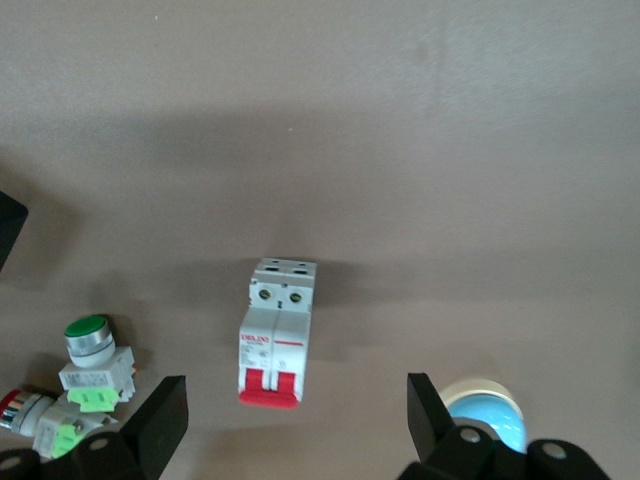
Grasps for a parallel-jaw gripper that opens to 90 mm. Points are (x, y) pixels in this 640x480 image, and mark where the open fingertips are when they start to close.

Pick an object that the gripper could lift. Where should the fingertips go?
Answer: [[66, 355], [141, 354]]

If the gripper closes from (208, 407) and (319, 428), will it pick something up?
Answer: No

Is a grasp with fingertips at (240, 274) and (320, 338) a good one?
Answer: No

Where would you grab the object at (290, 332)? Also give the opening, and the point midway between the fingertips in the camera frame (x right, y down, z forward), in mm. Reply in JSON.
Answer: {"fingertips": [[231, 324], [328, 334]], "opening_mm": 59, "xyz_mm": [-26, 53, 232]}

